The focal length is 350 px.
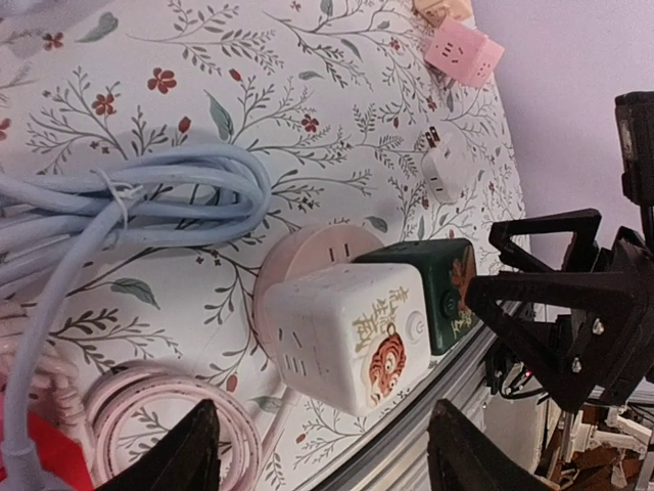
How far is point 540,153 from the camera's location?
1.781 feet

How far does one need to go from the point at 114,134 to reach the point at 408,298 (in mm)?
163

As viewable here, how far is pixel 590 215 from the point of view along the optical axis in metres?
0.179

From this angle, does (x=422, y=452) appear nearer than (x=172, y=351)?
No

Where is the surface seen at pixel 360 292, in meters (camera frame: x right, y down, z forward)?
(0.014, 0.020, 0.133)

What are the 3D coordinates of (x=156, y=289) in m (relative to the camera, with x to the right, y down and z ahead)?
(-0.085, 0.025, 0.162)

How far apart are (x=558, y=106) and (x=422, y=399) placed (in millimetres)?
537

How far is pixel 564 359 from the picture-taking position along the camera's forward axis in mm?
128

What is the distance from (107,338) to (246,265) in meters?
0.088

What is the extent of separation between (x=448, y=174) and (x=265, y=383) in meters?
0.250

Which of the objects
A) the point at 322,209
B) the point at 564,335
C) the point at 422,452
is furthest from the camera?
the point at 422,452

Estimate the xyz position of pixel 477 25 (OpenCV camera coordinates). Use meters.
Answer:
(0.297, -0.416, 0.540)

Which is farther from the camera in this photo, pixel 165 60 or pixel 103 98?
pixel 165 60

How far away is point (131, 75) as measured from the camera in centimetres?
15.4

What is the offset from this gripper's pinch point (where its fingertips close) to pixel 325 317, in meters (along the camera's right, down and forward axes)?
(0.000, -0.024, 0.036)

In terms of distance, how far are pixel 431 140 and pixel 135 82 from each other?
26.3 cm

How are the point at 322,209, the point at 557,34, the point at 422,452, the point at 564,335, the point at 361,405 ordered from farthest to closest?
the point at 557,34, the point at 422,452, the point at 322,209, the point at 564,335, the point at 361,405

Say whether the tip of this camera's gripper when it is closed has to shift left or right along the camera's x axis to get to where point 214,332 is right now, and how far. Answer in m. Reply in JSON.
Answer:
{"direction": "left", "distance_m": 0.061}

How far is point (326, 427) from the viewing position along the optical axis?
226 mm

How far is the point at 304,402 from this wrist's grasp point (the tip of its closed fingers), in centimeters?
13.6

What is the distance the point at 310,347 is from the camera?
0.139m

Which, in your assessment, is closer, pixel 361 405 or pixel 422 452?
pixel 361 405

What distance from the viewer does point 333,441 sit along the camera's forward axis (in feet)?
0.755

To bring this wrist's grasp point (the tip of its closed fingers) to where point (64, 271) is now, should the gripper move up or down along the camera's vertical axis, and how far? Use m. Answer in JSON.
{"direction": "up", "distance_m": 0.043}

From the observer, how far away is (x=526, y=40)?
487 mm

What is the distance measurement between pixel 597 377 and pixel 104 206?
8.27 inches

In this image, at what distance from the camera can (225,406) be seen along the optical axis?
0.526 feet
